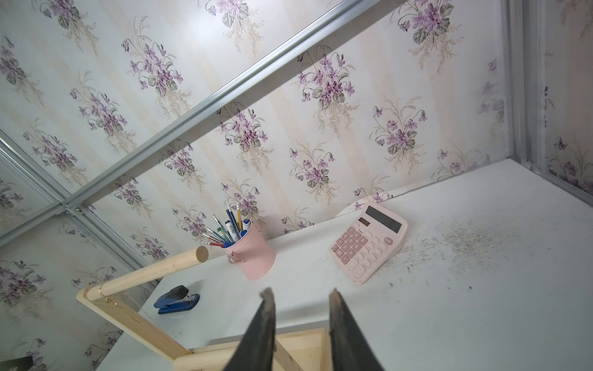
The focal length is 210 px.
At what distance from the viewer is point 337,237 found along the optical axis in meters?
0.497

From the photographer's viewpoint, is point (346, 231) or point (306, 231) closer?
point (346, 231)

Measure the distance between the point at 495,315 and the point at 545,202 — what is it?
212 mm

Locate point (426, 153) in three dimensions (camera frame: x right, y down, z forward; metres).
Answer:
(0.315, -0.070, 0.514)

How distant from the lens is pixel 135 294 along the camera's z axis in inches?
30.14

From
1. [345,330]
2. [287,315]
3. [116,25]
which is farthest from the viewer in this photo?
[116,25]

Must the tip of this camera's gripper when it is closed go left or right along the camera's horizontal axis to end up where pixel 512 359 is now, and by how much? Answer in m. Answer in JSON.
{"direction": "right", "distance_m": 0.233}

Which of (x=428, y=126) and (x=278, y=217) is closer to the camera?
(x=428, y=126)

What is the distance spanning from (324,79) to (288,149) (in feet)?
0.579

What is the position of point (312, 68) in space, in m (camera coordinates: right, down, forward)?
(0.030, -0.238, 0.459)

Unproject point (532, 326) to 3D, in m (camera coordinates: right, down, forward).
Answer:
(0.269, 0.153, 0.239)

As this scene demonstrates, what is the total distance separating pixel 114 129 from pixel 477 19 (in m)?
0.865

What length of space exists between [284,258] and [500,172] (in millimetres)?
506

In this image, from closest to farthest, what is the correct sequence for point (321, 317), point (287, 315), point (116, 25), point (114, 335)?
point (321, 317) → point (287, 315) → point (116, 25) → point (114, 335)

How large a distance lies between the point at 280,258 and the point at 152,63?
1.754ft

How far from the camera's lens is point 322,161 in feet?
1.801

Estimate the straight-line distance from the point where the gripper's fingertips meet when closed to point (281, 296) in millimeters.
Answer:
396

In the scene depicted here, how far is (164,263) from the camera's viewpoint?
248mm

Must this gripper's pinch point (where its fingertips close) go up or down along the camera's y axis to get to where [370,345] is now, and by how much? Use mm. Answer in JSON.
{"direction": "down", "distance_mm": 168}

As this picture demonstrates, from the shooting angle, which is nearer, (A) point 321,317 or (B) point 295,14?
(A) point 321,317

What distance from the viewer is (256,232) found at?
1.740ft

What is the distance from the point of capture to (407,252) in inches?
15.28

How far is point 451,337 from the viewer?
0.266 m

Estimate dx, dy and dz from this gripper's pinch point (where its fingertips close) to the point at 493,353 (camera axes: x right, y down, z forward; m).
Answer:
(0.222, 0.130, 0.142)

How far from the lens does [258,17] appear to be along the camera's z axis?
422 millimetres

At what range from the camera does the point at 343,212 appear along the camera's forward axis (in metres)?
0.594

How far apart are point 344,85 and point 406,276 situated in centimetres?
38.0
